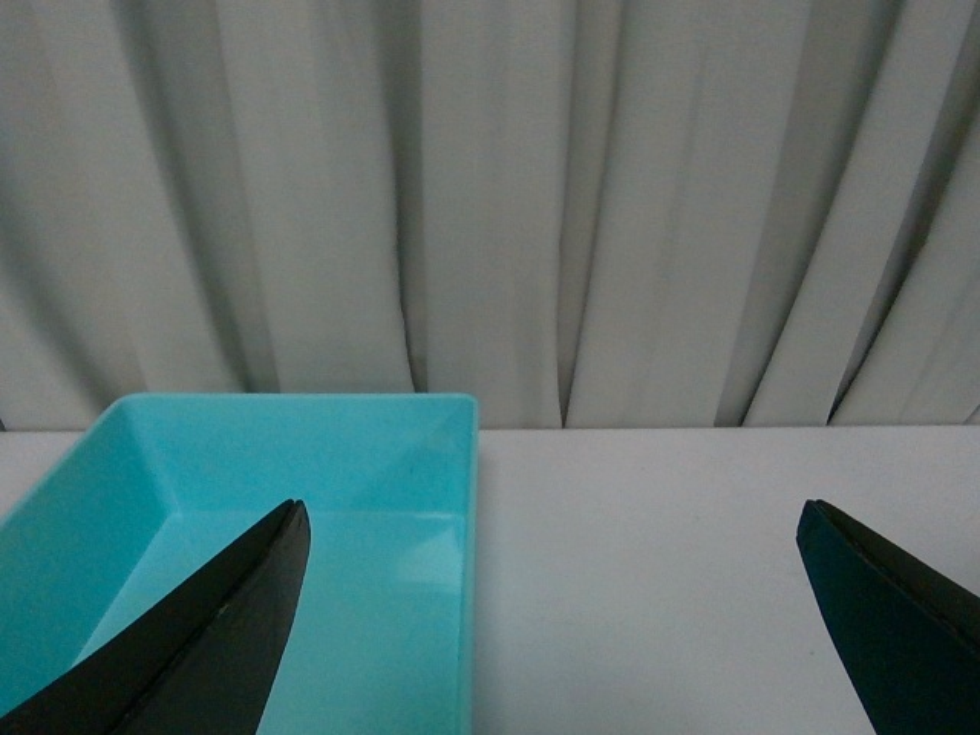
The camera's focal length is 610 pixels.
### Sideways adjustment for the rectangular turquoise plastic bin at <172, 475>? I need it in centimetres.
23.4 centimetres to the left

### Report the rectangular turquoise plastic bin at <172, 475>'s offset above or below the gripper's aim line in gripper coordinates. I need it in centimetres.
20.8 centimetres down

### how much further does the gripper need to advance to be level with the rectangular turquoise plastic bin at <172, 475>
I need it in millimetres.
262 millimetres

